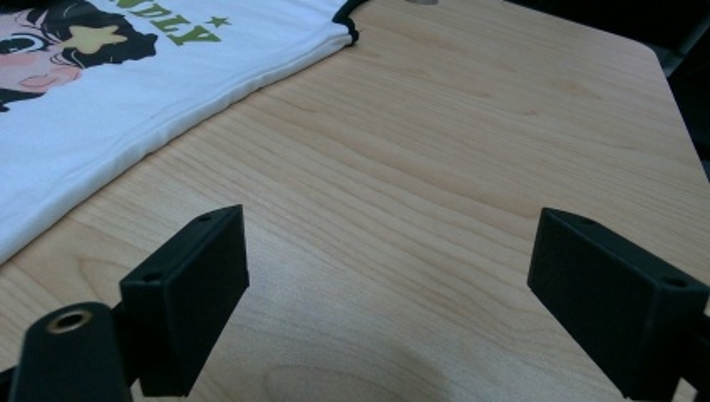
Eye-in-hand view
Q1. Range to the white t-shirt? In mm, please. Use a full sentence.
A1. The picture puts the white t-shirt at a depth of 184 mm.

